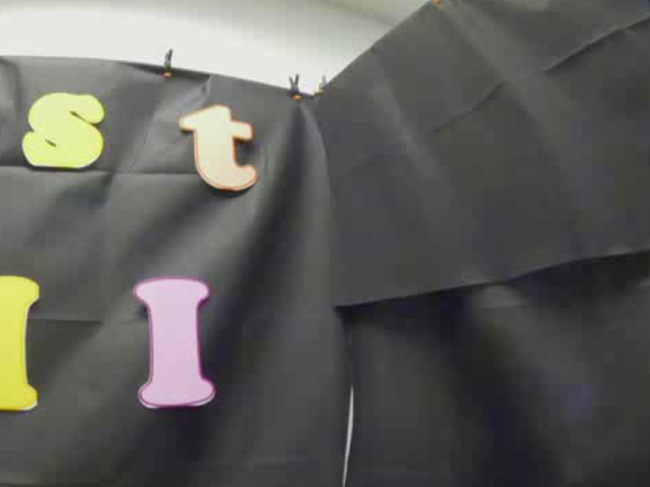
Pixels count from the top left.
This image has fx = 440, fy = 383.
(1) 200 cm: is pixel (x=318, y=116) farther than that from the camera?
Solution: no
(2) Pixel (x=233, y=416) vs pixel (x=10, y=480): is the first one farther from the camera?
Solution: yes
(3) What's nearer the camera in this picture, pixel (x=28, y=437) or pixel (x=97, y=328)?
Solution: pixel (x=28, y=437)
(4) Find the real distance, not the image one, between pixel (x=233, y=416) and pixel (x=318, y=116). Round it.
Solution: 90 cm
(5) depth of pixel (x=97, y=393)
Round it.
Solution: 70 cm
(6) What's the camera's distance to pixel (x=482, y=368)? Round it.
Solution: 69 cm
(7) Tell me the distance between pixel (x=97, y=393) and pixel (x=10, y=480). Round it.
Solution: 27 cm
